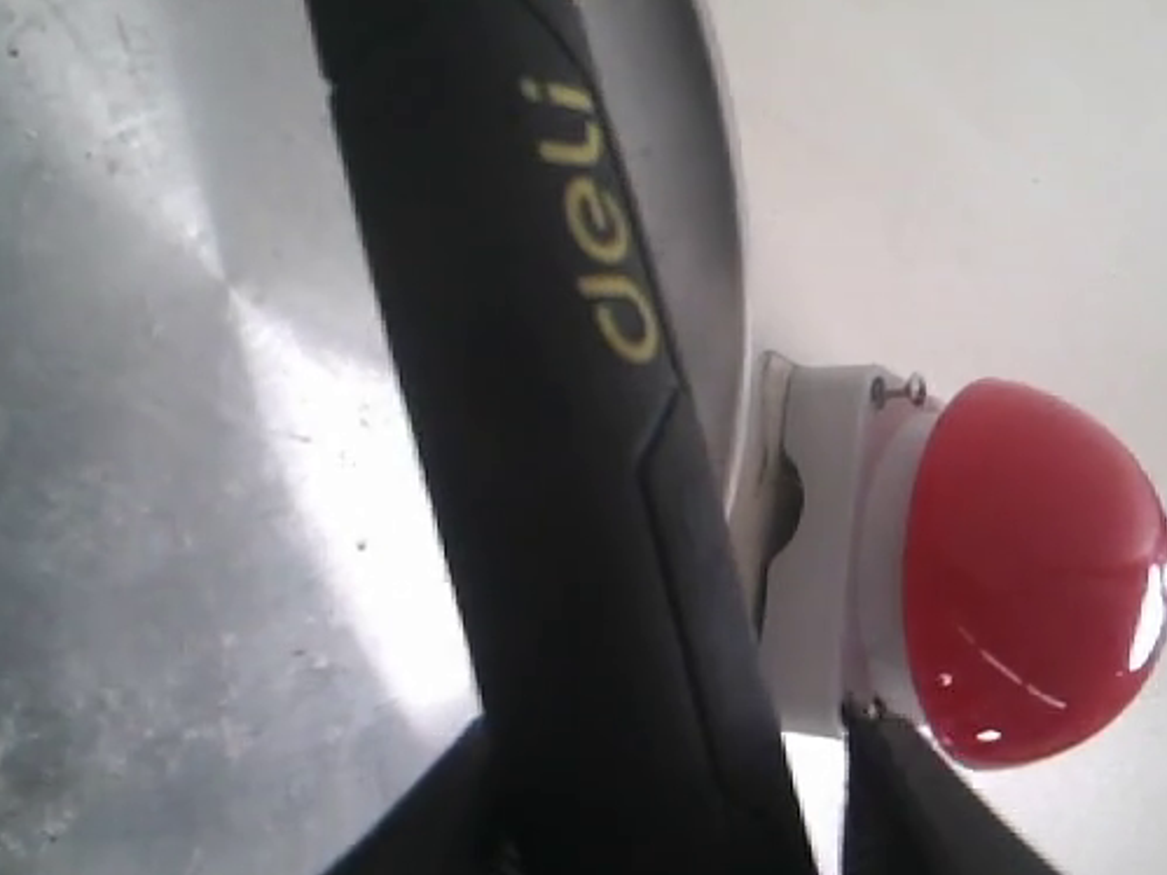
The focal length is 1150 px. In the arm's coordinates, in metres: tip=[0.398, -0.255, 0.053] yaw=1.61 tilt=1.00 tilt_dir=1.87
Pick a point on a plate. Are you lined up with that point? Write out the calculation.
Plate: at (157, 569)
Going straight down, the gripper lands at: (294, 691)
Offset right in the image ~ -0.017 m
Offset up in the image ~ 0.020 m
Image right, in the arm's axes = (cos(yaw), sin(yaw)) = (cos(1.61), sin(1.61)) = (-0.039, 0.999)
Image up, in the arm's axes = (-sin(yaw), cos(yaw)) = (-0.999, -0.039)
Move = offset right * image right + offset up * image up = -0.017 * (-0.039, 0.999) + 0.020 * (-0.999, -0.039) = (-0.019, -0.018) m
Target = tip + move = (0.398, -0.255) + (-0.019, -0.018) = (0.379, -0.273) m
Length of the move = sqrt((-0.019)**2 + (-0.018)**2) = 0.026 m
Lined up (within 0.02 m)? 0.026 >= 0.02, so no
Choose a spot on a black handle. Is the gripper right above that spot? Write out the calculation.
Black handle: at (574, 450)
Going straight down, the gripper lands at: (294, 691)
Offset right in the image ~ -0.025 m, ignoring height (the point only appears right of the landing spot because of the viewpoint)
Offset up in the image ~ 0.039 m
Image right, in the arm's axes = (cos(yaw), sin(yaw)) = (cos(1.61), sin(1.61)) = (-0.039, 0.999)
Image up, in the arm's axes = (-sin(yaw), cos(yaw)) = (-0.999, -0.039)
Move = offset right * image right + offset up * image up = -0.025 * (-0.039, 0.999) + 0.039 * (-0.999, -0.039) = (-0.038, -0.026) m
Target = tip + move = (0.398, -0.255) + (-0.038, -0.026) = (0.360, -0.281) m
Length of the move = sqrt((-0.038)**2 + (-0.026)**2) = 0.046 m
Lined up (within 0.02 m)? 0.046 >= 0.02, so no
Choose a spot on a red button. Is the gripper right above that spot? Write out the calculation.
Red button: at (1034, 569)
Going straight down, the gripper lands at: (294, 691)
Offset right in the image ~ 0.135 m
Offset up in the image ~ 0.000 m
Image right, in the arm's axes = (cos(yaw), sin(yaw)) = (cos(1.61), sin(1.61)) = (-0.039, 0.999)
Image up, in the arm's axes = (-sin(yaw), cos(yaw)) = (-0.999, -0.039)
Move = offset right * image right + offset up * image up = 0.135 * (-0.039, 0.999) + 0.000 * (-0.999, -0.039) = (-0.005, 0.135) m
Target = tip + move = (0.398, -0.255) + (-0.005, 0.135) = (0.393, -0.120) m
Length of the move = sqrt((-0.005)**2 + 0.135**2) = 0.135 m
Lined up (within 0.02 m)? 0.135 >= 0.02, so no
